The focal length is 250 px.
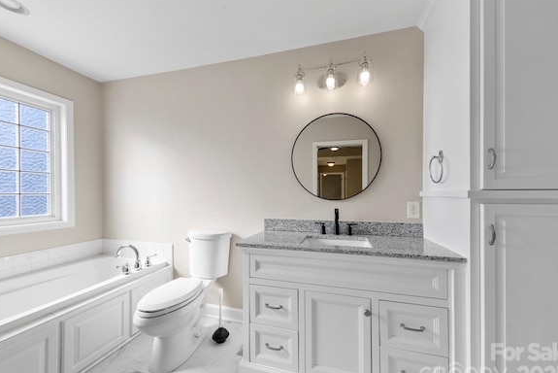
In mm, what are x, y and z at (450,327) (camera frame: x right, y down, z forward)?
(859, 707, 1225)

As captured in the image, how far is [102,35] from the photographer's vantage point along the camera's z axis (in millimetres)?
1955

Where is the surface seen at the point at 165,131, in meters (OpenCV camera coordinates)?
(-1.12, -0.54, 2.48)

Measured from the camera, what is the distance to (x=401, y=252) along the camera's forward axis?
4.34 feet

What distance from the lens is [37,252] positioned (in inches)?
85.2

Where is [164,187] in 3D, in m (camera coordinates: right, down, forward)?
(-1.14, 0.02, 2.49)

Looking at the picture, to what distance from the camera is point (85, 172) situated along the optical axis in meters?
2.58

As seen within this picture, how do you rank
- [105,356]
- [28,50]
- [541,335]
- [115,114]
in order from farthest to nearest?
[115,114] > [28,50] > [105,356] > [541,335]

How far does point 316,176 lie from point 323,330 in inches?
43.6

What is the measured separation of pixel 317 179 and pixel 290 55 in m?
1.06

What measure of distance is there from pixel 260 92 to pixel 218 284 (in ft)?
5.82

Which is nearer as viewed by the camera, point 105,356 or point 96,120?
point 105,356

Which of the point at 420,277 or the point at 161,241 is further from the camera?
the point at 161,241

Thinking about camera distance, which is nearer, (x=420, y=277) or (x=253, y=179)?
(x=420, y=277)

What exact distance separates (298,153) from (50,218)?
7.89ft

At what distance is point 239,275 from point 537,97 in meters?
2.23

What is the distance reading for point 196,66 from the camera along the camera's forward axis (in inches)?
94.2

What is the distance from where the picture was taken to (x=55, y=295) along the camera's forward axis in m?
2.15

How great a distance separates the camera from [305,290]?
1.46 metres

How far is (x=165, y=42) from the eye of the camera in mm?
2034

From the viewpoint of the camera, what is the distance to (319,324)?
1434mm

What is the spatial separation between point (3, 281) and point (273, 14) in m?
2.80

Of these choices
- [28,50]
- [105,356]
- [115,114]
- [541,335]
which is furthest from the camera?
[115,114]
